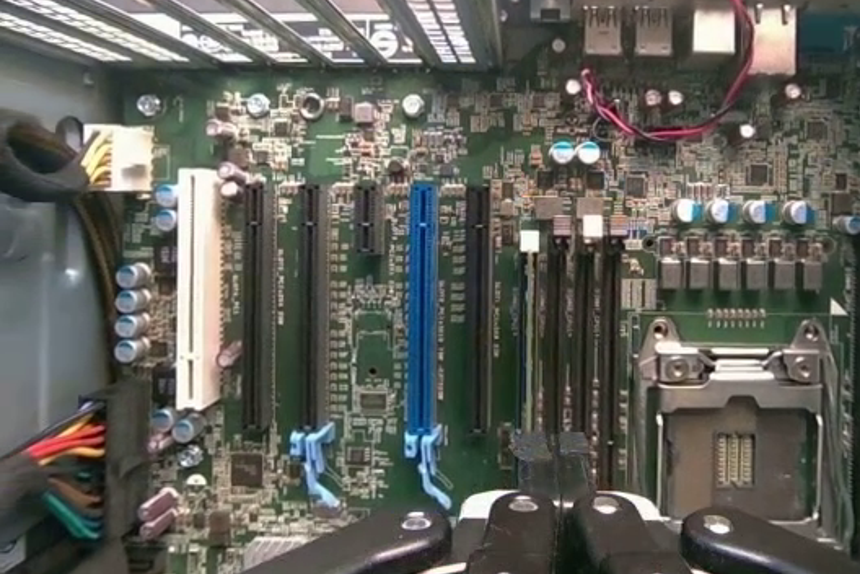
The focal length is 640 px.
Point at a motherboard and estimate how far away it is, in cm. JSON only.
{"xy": [453, 269], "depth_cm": 24.0}
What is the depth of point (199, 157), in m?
0.241
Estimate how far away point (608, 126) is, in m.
0.241
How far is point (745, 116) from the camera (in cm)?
23.9
